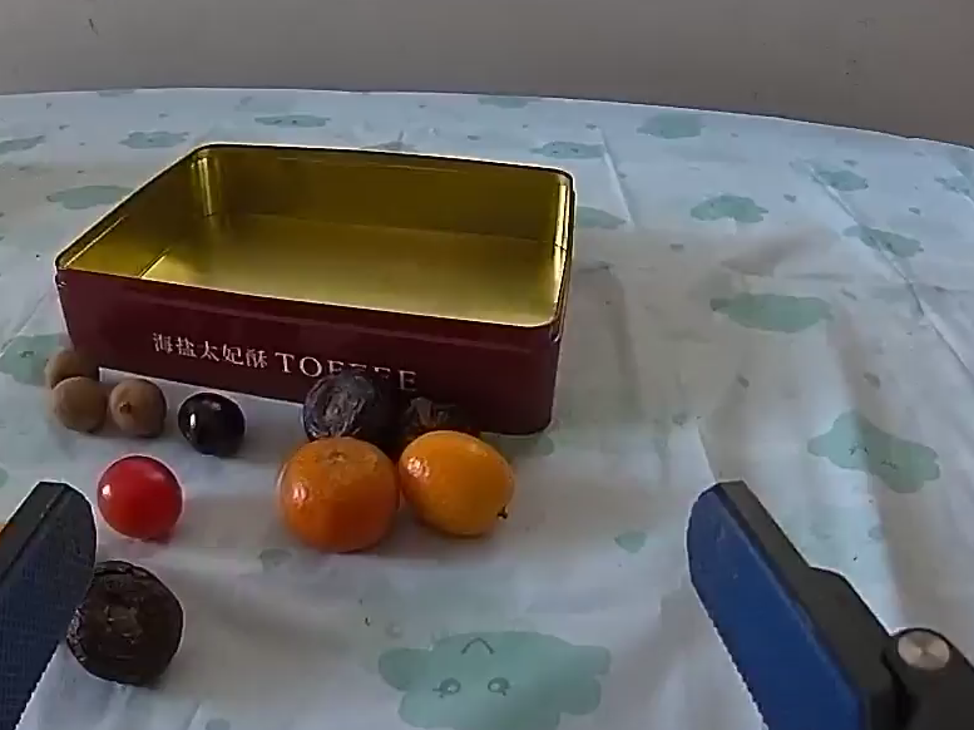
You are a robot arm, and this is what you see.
For my lab report, what is the width of the larger orange @ (x=337, y=484)?
1.6 inches

Which one is more in the foreground, the brown round fruit @ (x=136, y=399) or the wrinkled dark fruit @ (x=122, y=631)?
the wrinkled dark fruit

Say the depth of the red fruit @ (x=136, y=489).
10.1 inches

Measure how far the red fruit @ (x=136, y=489) and the brown round fruit @ (x=136, y=399) are from each other.
2.3 inches

